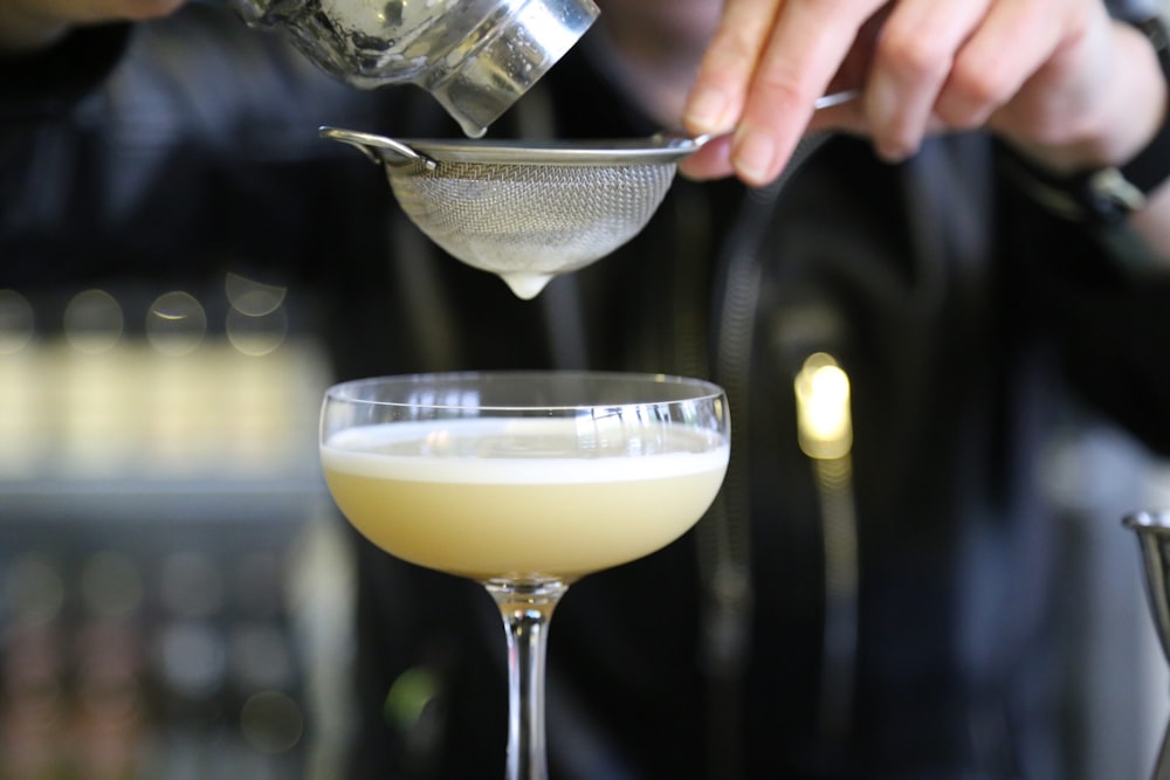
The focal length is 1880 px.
<question>What's the end-to-end length of the glass rim (millimeters)? Digits only.</question>
<answer>95</answer>
<question>How far back from the lens is the fine mesh strainer located at x=531, y=197 (millimeters)? Digits only.</question>
<answer>445</answer>
<question>What is the distance between the camera and the glass rim (millimeters)? Digits only.</question>
<answer>466</answer>
